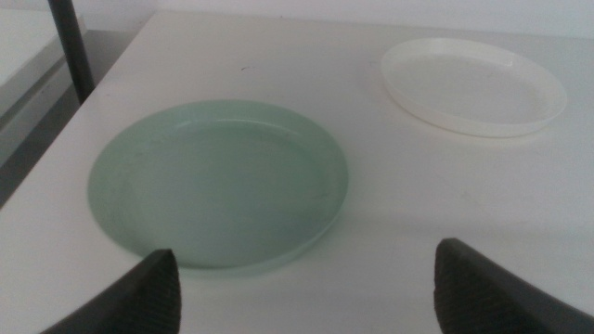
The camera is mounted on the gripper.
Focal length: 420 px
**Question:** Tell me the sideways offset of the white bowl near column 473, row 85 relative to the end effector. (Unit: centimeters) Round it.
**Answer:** 19 cm right

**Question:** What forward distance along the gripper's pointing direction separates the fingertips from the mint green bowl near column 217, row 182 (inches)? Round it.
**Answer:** around 8 in

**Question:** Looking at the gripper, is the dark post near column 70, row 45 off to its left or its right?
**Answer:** left

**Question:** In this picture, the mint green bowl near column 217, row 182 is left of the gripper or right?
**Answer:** left

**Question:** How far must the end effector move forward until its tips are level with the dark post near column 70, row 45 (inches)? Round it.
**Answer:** around 12 in

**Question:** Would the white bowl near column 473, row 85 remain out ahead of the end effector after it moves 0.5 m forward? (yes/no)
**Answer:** no

